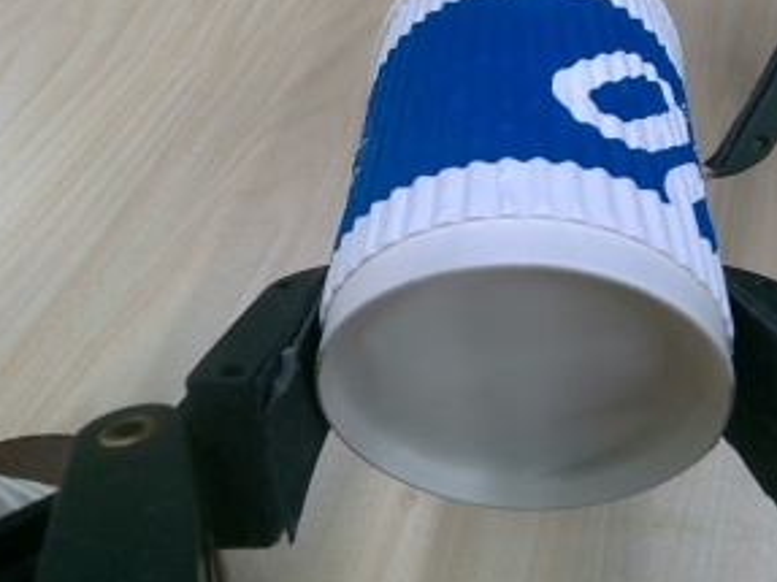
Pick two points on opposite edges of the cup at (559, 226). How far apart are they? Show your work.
True span: about 4.9 cm
Opposite edges: (342, 226), (710, 226)
Span in the image = 710 - 342 = 368 px
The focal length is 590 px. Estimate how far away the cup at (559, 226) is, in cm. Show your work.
Depth = focal length * true span / span in the image = 590 * 4.9 / 368 = 7.9 cm
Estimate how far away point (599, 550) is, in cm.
18.6
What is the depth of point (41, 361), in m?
0.195
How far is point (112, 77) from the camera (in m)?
0.255
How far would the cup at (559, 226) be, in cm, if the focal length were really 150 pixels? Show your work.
Depth = focal length * true span / span in the image = 150 * 4.9 / 368 = 2.0 cm
